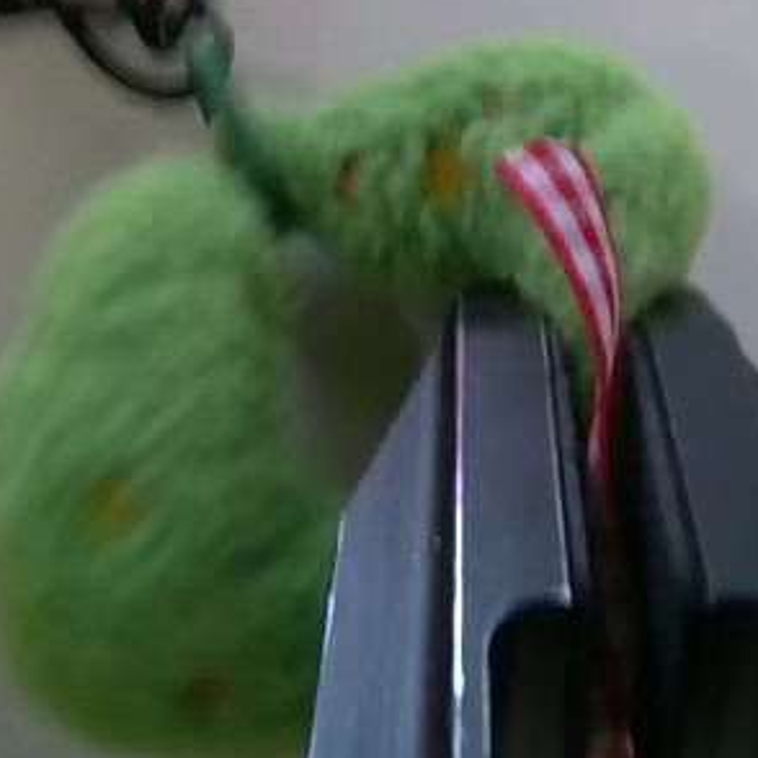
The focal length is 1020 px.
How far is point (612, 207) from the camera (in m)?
0.085
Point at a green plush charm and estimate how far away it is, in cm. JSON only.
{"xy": [153, 514], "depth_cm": 7.7}
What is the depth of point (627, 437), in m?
0.074
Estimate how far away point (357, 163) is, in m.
0.093
